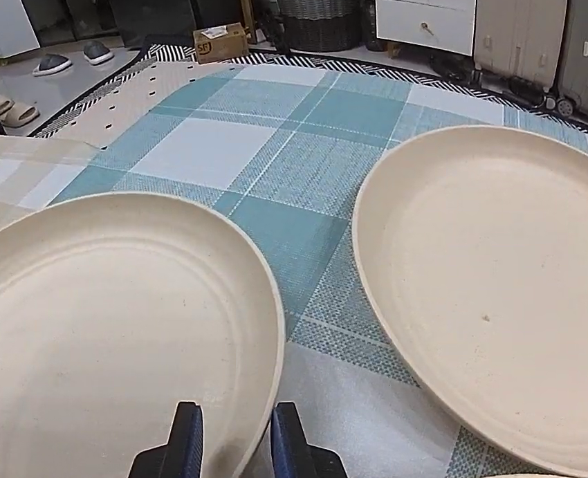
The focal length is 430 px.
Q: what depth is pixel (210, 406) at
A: About 13.8 cm
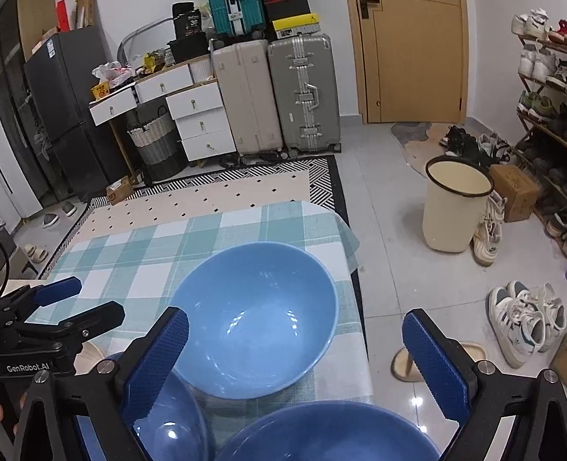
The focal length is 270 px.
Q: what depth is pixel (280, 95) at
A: About 157.3 cm
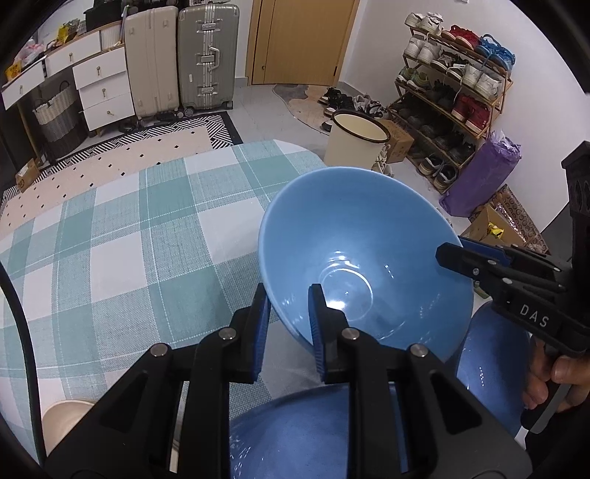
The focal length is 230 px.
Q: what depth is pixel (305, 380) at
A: About 19.5 cm
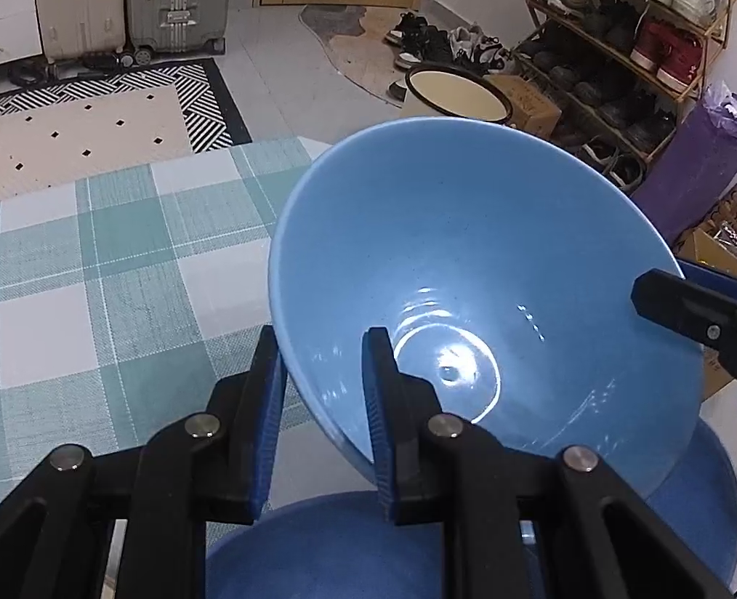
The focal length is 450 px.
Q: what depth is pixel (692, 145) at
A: About 111.9 cm
